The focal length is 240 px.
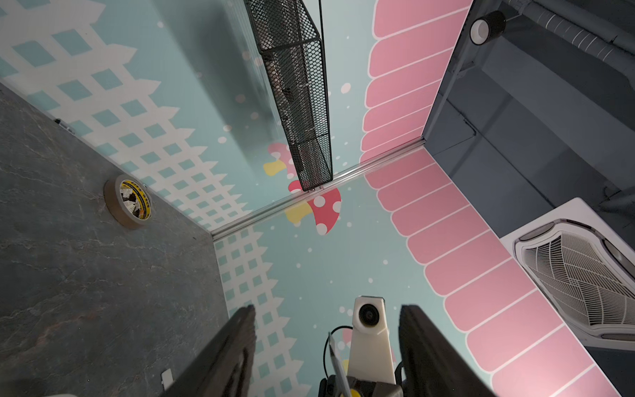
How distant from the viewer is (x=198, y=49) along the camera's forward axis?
16.68 inches

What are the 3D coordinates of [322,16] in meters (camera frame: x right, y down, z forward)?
(0.011, -0.343, 0.462)

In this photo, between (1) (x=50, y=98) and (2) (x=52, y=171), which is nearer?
(2) (x=52, y=171)

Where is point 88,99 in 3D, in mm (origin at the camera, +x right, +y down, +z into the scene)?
(-394, -161, 413)

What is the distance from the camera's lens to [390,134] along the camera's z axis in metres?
0.927

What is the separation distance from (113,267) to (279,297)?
522mm

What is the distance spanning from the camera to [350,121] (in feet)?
2.492

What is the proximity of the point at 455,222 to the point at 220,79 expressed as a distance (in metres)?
0.863

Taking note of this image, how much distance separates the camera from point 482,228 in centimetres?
84.6

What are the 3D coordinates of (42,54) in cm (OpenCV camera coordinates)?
(-39.7, -19.5, 34.4)

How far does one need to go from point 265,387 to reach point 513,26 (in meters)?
2.788

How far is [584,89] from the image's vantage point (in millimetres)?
1537

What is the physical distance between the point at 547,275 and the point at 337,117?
2.264m

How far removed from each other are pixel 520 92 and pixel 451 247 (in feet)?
6.240

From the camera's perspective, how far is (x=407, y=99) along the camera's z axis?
79.9 cm

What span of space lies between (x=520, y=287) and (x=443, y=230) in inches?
10.57

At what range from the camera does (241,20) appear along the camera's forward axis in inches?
16.43

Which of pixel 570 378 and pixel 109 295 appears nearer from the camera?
pixel 109 295

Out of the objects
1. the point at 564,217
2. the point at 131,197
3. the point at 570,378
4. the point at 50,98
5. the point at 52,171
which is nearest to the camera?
the point at 52,171

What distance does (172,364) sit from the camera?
0.435 metres

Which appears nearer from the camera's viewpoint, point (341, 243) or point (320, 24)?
point (320, 24)

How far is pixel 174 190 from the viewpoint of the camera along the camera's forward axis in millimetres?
674

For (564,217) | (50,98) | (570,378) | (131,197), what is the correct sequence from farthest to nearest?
(564,217) → (570,378) → (131,197) → (50,98)
